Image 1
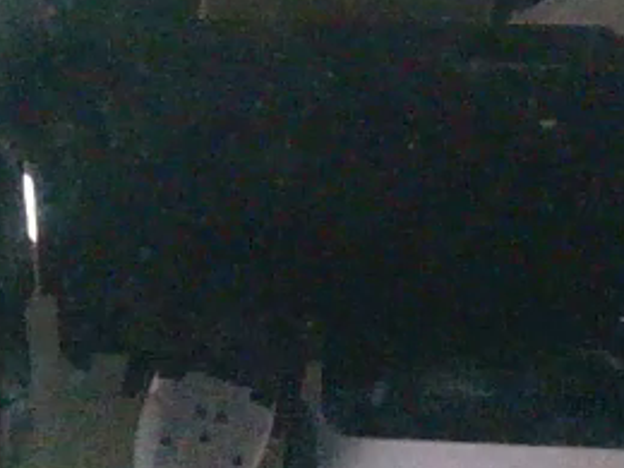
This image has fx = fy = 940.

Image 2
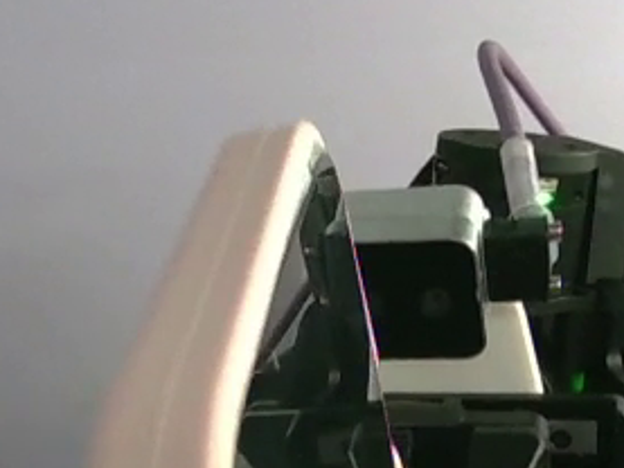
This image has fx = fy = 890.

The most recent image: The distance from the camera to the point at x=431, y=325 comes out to 237 millimeters.
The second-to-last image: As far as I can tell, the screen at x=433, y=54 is 72 millimeters from the camera.
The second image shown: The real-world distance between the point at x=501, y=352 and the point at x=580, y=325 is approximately 87 millimeters.
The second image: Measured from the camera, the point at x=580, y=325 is 322 millimeters away.
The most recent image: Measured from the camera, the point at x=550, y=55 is 702 millimeters away.
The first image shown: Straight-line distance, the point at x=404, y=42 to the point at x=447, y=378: 31 millimeters.
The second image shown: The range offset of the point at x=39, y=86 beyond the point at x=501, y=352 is 502 millimeters.
